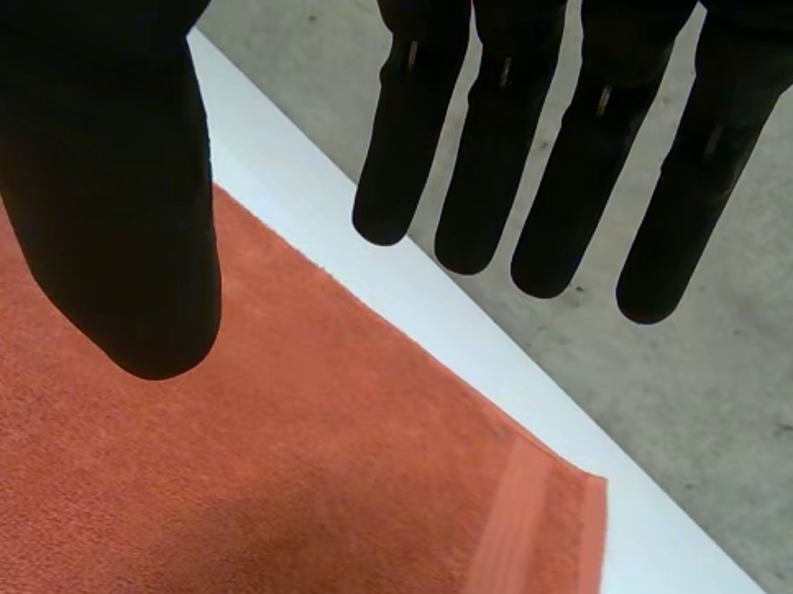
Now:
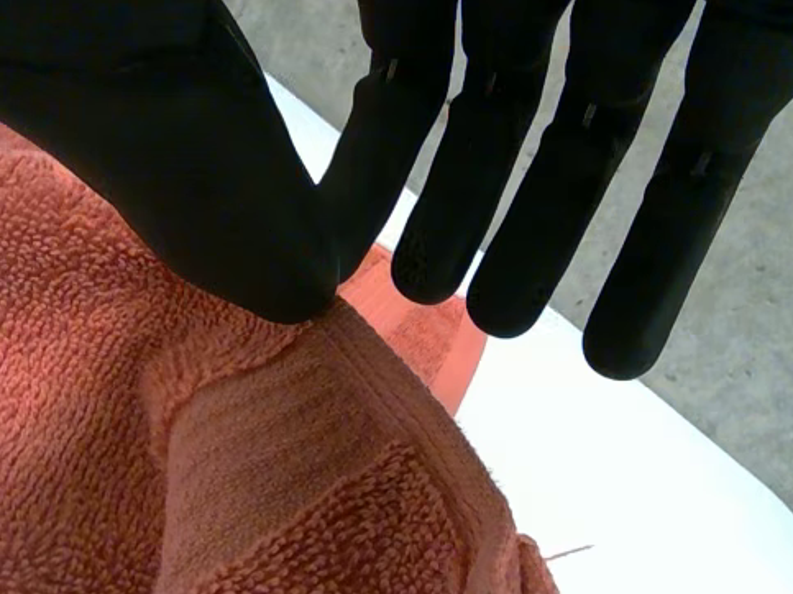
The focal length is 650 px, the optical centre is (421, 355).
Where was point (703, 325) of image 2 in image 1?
out of view
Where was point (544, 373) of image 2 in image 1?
[650, 566]
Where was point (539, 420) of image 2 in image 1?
out of view
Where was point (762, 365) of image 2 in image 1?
out of view
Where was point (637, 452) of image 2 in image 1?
out of view
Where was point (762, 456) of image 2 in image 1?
out of view
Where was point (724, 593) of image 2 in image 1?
out of view
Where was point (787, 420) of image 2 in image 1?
out of view
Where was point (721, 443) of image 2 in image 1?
out of view
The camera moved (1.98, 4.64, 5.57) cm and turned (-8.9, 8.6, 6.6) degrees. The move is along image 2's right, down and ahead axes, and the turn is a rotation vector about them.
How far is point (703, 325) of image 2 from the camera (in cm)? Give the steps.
Match in image 1: out of view, so can't triangulate
Depth ≈ 51.2 cm
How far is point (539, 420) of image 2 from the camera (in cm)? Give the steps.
Match in image 1: out of view, so can't triangulate
Depth ≈ 35.6 cm
